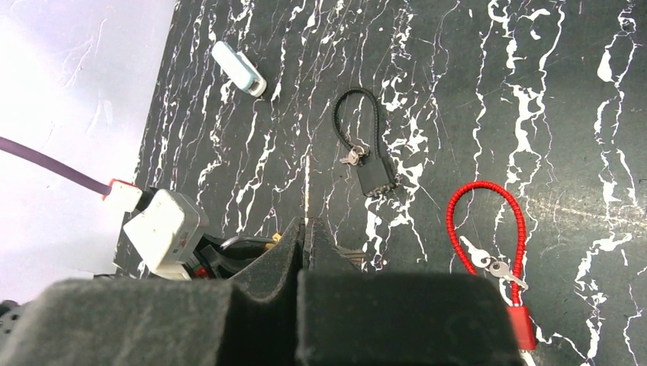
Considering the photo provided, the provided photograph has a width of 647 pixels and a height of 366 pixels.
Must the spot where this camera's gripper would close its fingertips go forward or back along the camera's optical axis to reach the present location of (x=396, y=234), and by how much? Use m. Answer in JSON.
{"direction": "forward", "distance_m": 0.188}

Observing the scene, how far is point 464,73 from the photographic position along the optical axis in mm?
328

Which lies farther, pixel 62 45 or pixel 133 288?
pixel 62 45

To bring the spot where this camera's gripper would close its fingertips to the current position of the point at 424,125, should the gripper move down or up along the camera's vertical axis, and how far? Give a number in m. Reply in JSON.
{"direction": "up", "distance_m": 0.081}

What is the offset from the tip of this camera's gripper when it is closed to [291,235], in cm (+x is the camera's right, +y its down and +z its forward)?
(-0.4, 0.0, -3.1)

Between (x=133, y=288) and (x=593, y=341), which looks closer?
(x=133, y=288)

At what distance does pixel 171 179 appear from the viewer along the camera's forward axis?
23.88 inches

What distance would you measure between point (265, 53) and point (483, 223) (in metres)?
0.402

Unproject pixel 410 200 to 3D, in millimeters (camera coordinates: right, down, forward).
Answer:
(87, 15, 336)

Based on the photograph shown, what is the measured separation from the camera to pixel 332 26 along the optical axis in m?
0.443

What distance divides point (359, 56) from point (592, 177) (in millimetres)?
272

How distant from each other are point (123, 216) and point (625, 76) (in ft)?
2.618

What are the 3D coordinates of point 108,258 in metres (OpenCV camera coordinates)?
(-0.466, 0.155, 0.709)

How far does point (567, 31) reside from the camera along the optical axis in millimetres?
282

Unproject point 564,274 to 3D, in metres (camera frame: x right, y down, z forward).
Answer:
(0.185, 0.068, 0.253)

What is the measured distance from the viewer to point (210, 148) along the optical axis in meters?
0.551

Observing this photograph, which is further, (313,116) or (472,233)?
(313,116)

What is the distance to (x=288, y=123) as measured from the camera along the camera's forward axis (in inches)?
18.00

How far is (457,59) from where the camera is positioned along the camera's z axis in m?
0.335

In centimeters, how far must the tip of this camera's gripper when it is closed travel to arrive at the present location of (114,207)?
16.2

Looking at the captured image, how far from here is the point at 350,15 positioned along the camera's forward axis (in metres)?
0.429

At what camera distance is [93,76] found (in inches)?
26.03

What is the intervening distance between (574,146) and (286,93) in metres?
0.344

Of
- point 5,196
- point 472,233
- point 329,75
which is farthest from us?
point 5,196

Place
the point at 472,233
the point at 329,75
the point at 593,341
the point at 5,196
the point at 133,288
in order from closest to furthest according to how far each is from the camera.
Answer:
the point at 133,288
the point at 593,341
the point at 472,233
the point at 329,75
the point at 5,196

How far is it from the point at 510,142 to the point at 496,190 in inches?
1.75

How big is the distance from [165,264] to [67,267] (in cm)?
59.6
